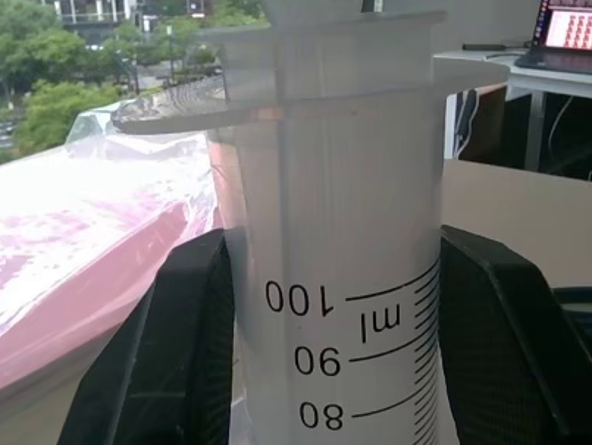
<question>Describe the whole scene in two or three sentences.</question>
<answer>A clear plastic syringe with black volume markings is in the foreground between dark gripper fingers. To the left is something pink under shiny clear plastic, with green trees outside behind it. On the right there is a beige surface, and a laptop is open on a white desk further back.</answer>
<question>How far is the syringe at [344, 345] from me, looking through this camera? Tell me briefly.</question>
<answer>Roughly 85 mm from the viewpoint.</answer>
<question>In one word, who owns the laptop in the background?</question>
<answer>Unknown</answer>
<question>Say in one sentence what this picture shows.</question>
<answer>A large translucent plastic syringe with upside-down black markings sits between two black gripper fingers.</answer>
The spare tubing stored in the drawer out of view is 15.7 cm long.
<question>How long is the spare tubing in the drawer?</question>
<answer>15.7 cm</answer>
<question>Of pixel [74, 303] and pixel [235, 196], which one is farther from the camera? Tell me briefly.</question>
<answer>That would be pixel [74, 303].</answer>
